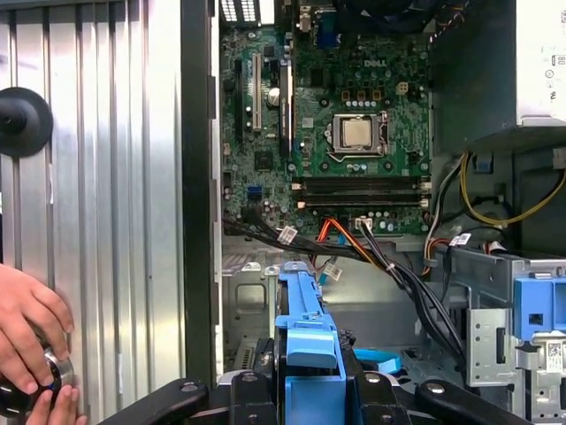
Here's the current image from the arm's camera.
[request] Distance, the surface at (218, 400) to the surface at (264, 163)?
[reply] 32.1 centimeters
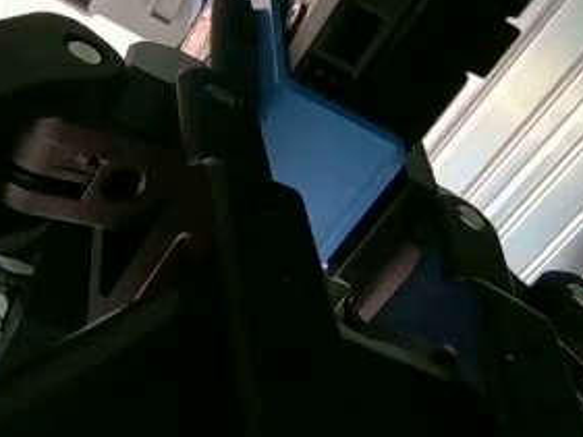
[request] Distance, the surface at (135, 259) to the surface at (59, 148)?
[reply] 1.7 centimeters
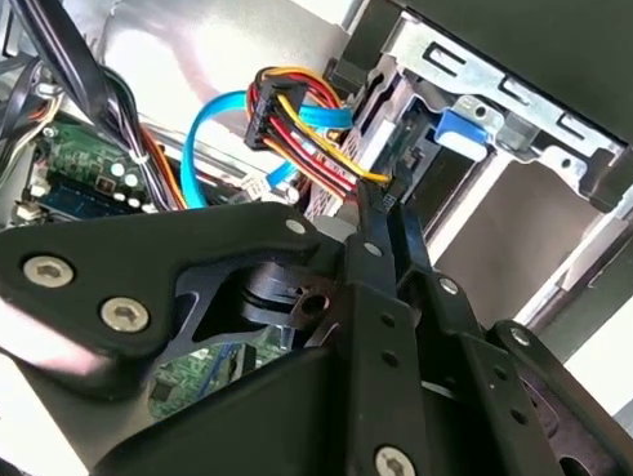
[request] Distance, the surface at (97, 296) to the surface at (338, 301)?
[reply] 4.6 centimeters
